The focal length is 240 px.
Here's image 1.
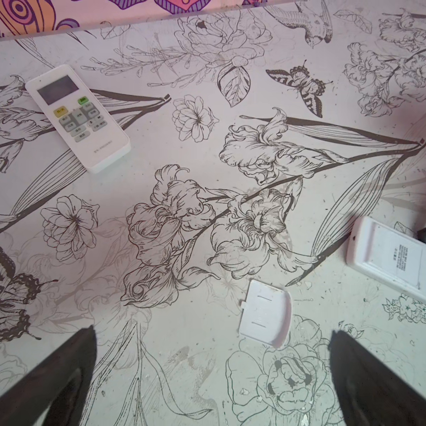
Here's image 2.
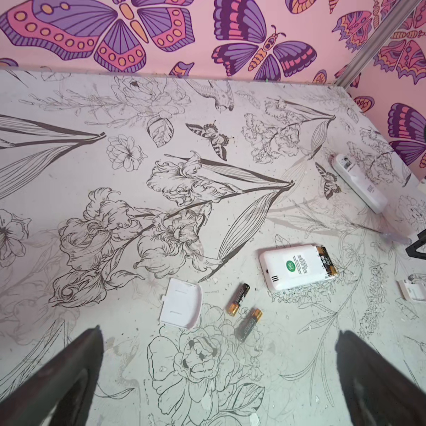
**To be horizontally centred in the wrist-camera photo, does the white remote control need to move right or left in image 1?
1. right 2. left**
1

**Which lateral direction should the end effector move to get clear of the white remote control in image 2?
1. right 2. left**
2

